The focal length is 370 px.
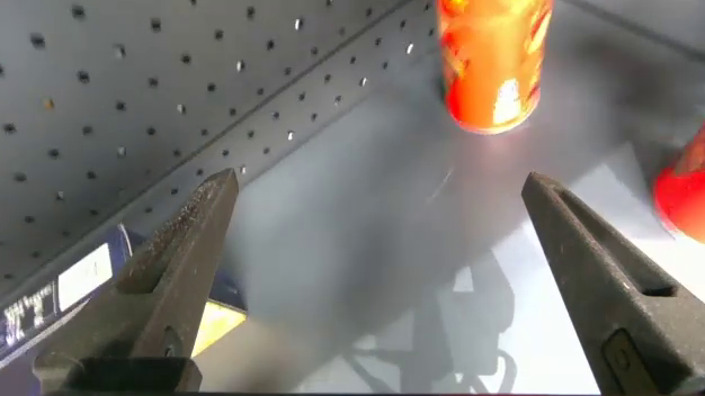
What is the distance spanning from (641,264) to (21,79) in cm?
27.2

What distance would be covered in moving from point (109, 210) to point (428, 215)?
23.2 centimetres

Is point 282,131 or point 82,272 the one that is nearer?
point 82,272

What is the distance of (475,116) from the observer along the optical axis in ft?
0.863

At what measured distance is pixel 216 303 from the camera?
0.231 metres

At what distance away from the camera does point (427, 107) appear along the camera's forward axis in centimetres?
29.9

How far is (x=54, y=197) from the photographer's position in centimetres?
24.2

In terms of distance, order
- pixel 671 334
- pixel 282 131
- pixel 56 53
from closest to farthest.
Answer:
pixel 671 334 → pixel 56 53 → pixel 282 131

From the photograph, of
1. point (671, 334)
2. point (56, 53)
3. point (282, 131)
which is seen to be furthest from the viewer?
point (282, 131)

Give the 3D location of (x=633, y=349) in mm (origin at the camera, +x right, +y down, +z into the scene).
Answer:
(59, 32, 76)

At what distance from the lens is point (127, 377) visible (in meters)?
0.062

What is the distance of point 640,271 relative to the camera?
0.274 feet

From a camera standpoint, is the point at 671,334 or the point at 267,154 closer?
the point at 671,334

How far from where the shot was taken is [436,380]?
205 millimetres

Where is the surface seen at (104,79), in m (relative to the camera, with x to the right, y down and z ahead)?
(-0.141, -0.068, 0.209)

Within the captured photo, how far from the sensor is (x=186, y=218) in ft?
0.323

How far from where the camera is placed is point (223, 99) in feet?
0.832

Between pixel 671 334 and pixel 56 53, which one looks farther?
pixel 56 53

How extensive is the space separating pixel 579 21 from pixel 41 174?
40.2 centimetres

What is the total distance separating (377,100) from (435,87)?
1.92 inches

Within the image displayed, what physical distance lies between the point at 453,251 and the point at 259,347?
14.3 cm

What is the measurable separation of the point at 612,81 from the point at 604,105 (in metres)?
0.022

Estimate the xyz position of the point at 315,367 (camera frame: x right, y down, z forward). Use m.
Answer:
(-0.023, 0.106, 0.228)
